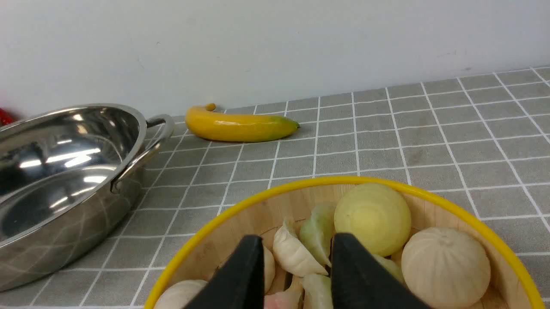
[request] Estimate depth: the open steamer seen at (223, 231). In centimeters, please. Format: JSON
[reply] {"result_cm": 31.1}
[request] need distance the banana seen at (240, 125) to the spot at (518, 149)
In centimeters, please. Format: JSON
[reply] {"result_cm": 31.2}
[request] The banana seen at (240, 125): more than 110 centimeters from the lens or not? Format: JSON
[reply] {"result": false}
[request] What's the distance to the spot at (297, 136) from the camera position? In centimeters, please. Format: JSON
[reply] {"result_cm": 50.6}
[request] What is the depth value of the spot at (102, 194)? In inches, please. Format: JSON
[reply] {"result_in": 14.3}
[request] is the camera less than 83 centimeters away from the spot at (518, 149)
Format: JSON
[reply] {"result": true}
